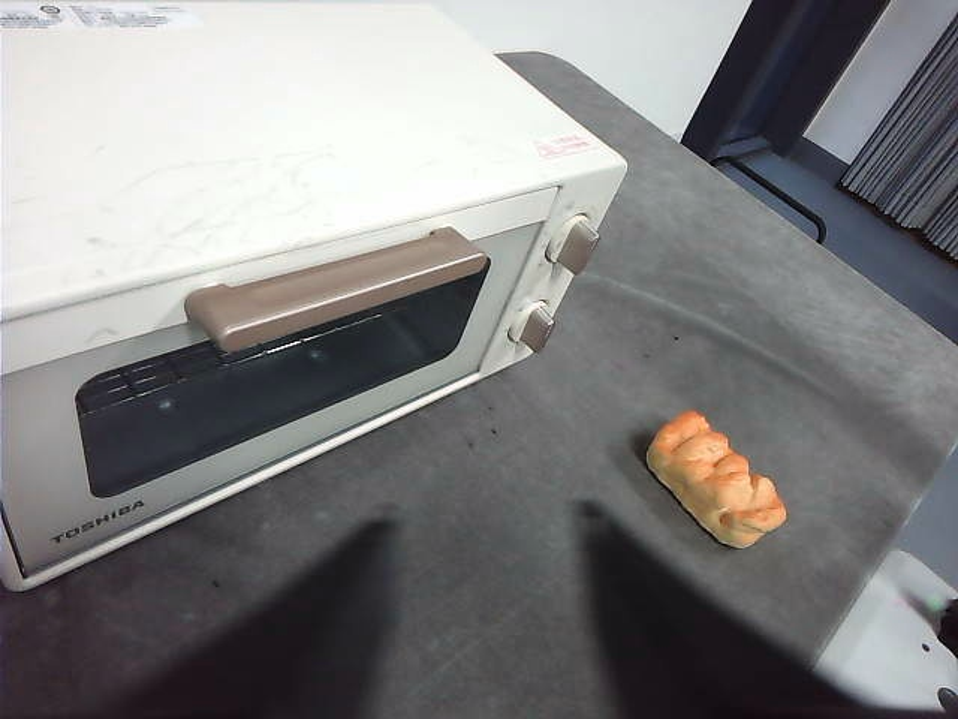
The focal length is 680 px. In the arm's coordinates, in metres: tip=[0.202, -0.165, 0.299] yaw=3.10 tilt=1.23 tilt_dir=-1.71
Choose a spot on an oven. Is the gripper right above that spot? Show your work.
Oven: pixel (300, 225)
Going straight down, the gripper lands: below the image
Offset right in the image ≈ -0.067 m
Offset up in the image ≈ 0.177 m
Image right, in the arm's axes = (cos(yaw), sin(yaw)) = (cos(3.10), sin(3.10)) = (-0.999, 0.042)
Image up, in the arm's axes = (-sin(yaw), cos(yaw)) = (-0.042, -0.999)
Move = offset right × image right + offset up × image up = -0.067 × (-0.999, 0.042) + 0.177 × (-0.042, -0.999) = (0.059, -0.180) m
New position = tip + move = (0.202, -0.165) + (0.059, -0.180) = (0.261, -0.345) m
Distance to move = √(0.059² + (-0.180)²) = 0.189 m
Lined up (within 0.02 m)? 0.189 ≥ 0.02, so no
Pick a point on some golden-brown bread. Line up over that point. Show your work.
Golden-brown bread: pixel (716, 477)
Going straight down, the gripper lands: below the image
Offset right in the image ≈ 0.232 m
Offset up in the image ≈ 0.248 m
Image right, in the arm's axes = (cos(yaw), sin(yaw)) = (cos(3.10), sin(3.10)) = (-0.999, 0.042)
Image up, in the arm's axes = (-sin(yaw), cos(yaw)) = (-0.042, -0.999)
Move = offset right × image right + offset up × image up = 0.232 × (-0.999, 0.042) + 0.248 × (-0.042, -0.999) = (-0.242, -0.238) m
New position = tip + move = (0.202, -0.165) + (-0.242, -0.238) = (-0.040, -0.403) m
Distance to move = √((-0.242)² + (-0.238)²) = 0.339 m
Lined up before the move (within 0.02 m)? 0.339 ≥ 0.02, so no
